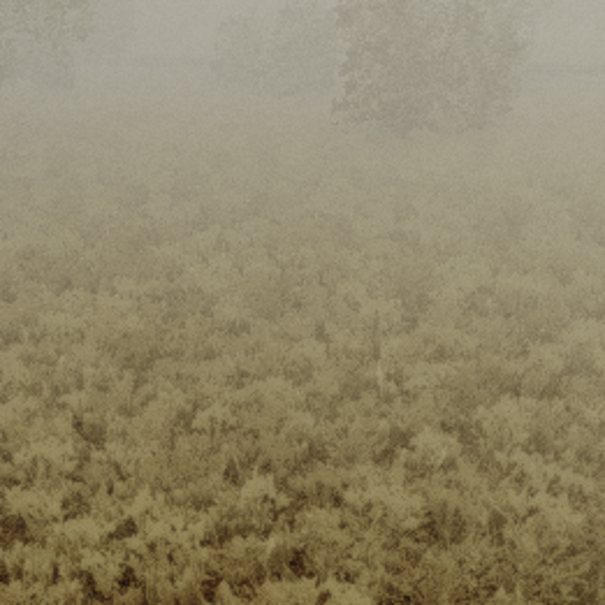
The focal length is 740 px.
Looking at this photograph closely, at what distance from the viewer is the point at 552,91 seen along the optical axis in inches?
1204

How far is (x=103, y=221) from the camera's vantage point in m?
16.0

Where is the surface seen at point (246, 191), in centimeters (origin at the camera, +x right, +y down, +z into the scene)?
(-143, -247, 1810)

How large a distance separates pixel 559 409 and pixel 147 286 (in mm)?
5961

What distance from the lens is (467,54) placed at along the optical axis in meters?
24.1

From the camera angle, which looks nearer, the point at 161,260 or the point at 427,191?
the point at 161,260

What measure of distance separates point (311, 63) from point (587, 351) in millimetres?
25153

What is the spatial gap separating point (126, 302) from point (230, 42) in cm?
2731

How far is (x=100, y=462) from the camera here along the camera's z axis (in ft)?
24.5

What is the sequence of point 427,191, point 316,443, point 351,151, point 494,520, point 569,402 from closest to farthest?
point 494,520
point 316,443
point 569,402
point 427,191
point 351,151

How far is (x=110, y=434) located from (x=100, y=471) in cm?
59

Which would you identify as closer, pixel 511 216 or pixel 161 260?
pixel 161 260

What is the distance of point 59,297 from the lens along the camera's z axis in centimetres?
1151

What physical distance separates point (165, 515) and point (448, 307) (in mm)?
6243

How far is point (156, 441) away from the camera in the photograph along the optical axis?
7.24 m

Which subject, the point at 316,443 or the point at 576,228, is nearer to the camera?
the point at 316,443

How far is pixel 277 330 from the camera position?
10665 millimetres

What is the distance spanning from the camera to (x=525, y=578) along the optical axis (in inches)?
233

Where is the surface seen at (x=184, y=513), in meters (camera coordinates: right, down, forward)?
(-1.05, 1.89, 6.41)

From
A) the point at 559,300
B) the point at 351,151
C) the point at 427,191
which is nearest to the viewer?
the point at 559,300

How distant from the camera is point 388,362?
30.8ft

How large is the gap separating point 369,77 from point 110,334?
14485 mm
